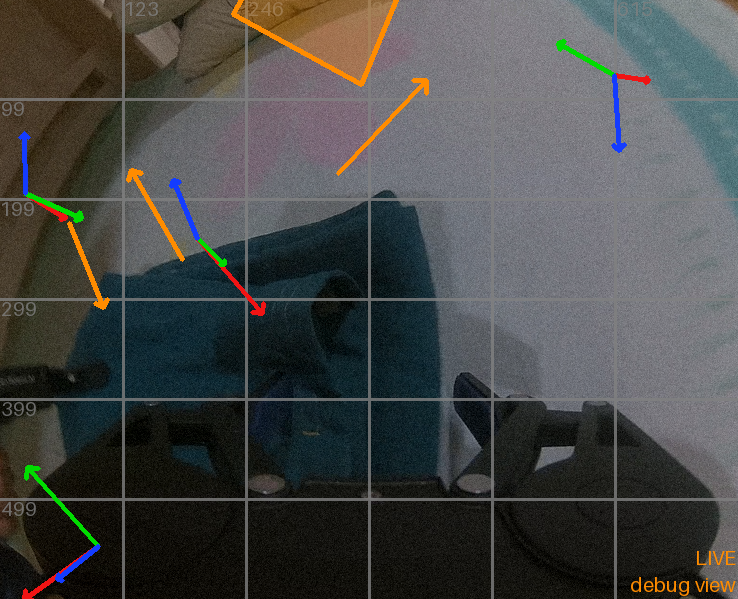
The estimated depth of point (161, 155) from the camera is 17.7 inches.
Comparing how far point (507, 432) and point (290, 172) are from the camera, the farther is point (290, 172).
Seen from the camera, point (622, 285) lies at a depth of 5.6 inches.
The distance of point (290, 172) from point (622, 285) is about 10.0 inches.
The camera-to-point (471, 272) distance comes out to 7.1 inches.
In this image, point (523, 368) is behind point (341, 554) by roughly 4.3 inches.
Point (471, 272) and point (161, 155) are 19.9 inches apart.
